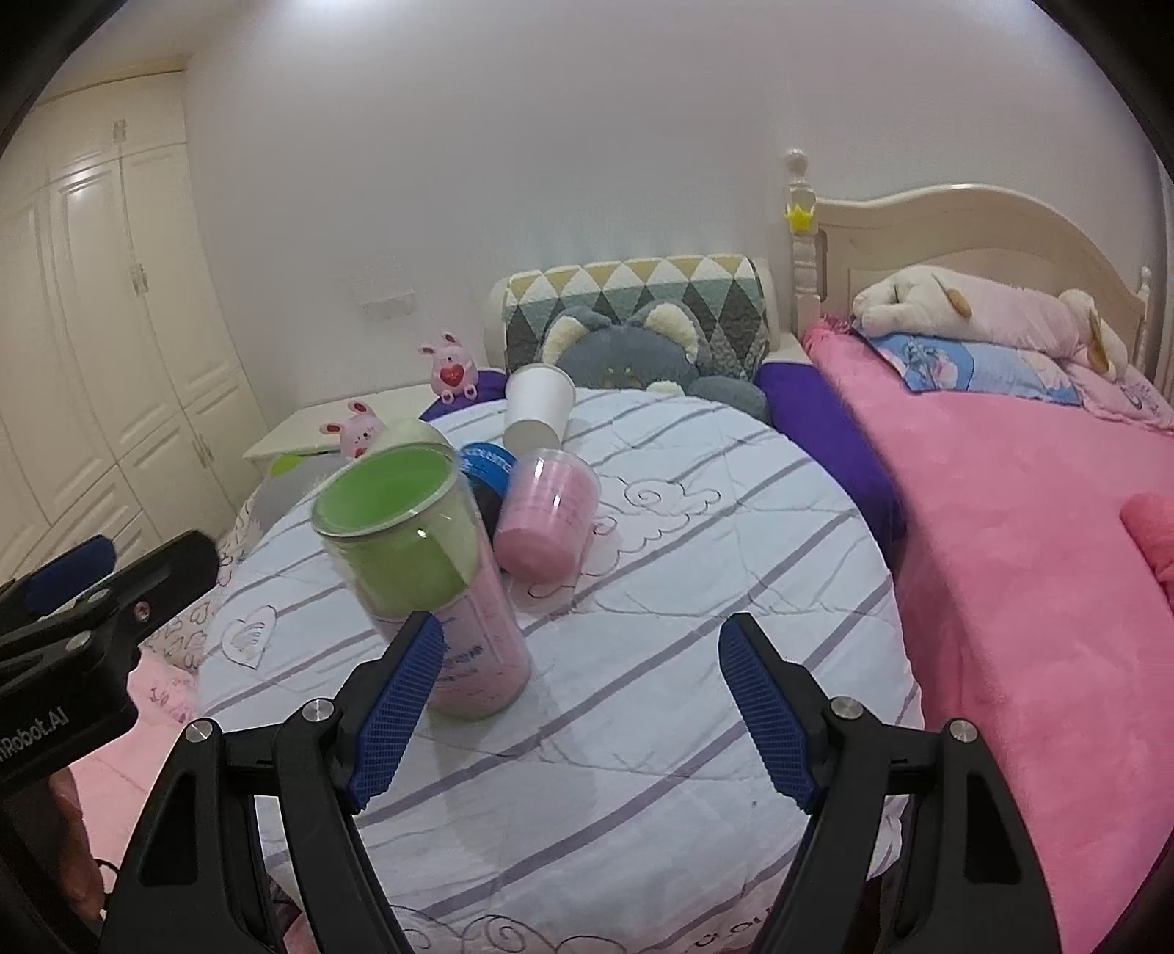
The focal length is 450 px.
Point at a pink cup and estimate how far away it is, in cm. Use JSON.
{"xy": [552, 498], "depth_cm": 27.7}
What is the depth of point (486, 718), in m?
0.214
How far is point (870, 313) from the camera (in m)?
0.826
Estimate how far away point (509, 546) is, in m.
0.272
